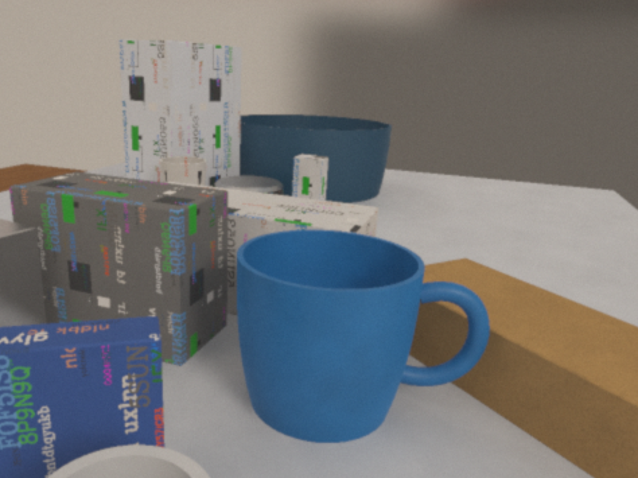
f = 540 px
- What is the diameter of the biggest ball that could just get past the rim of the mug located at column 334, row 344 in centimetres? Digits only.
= 8.5
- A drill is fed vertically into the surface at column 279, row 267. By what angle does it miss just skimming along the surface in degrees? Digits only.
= 2
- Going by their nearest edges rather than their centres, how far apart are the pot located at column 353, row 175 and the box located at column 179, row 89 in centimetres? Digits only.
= 0.7
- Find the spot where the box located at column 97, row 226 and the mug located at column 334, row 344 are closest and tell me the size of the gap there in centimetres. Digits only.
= 3.8
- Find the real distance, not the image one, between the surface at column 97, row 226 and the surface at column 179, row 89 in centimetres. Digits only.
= 33.8
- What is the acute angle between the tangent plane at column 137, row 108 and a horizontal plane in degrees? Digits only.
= 90
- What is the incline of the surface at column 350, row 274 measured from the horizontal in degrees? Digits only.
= 88
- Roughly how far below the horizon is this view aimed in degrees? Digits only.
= 17
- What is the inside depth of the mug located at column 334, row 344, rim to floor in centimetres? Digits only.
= 7.5
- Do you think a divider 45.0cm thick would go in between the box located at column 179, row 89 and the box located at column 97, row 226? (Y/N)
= N.
